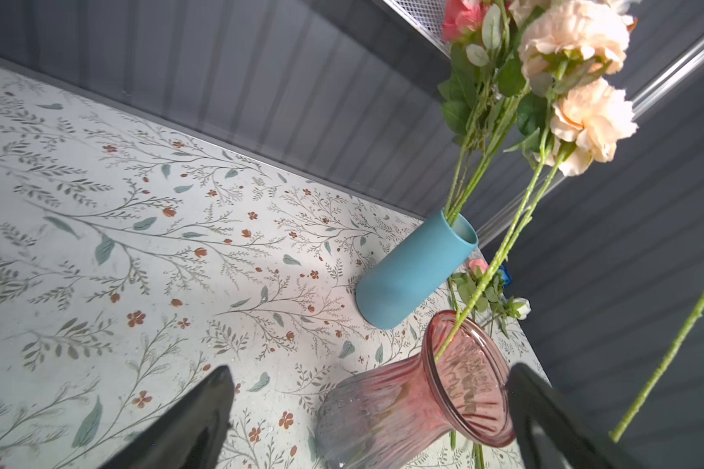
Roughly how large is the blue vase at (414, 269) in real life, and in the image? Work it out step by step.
Real span ≈ 22.2 cm
Opposite edges: (363, 316), (467, 221)
Span in the image = √((467 - 363)² + (316 - 221)²) = 141 px
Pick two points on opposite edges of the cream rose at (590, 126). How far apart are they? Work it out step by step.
Real span ≈ 6.3 cm
Opposite edges: (574, 88), (606, 161)
Span in the image = √((606 - 574)² + (161 - 88)²) = 80 px
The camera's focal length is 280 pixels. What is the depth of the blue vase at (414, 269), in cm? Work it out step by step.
Distance from the camera = focal length × real span / span in the image = 280 × 22.2 / 141 = 44.1 cm
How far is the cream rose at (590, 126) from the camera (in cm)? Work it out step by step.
Distance from the camera = focal length × real span / span in the image = 280 × 6.3 / 80 = 22.1 cm
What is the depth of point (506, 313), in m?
0.728
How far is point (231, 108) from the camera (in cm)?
53.7
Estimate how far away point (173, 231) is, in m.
0.387
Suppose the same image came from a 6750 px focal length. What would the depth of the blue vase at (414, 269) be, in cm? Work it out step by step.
Distance from the camera = focal length × real span / span in the image = 6750 × 22.2 / 141 = 1062.8 cm
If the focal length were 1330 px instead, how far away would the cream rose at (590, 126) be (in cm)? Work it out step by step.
Distance from the camera = focal length × real span / span in the image = 1330 × 6.3 / 80 = 104.7 cm
